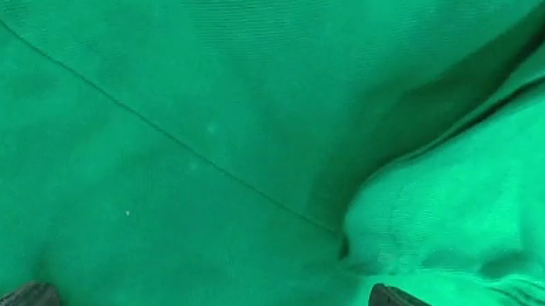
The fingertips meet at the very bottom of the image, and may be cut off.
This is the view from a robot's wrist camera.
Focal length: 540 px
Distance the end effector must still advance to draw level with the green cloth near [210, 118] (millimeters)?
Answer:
35 millimeters.
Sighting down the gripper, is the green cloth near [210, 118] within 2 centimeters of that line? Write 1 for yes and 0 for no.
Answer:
0
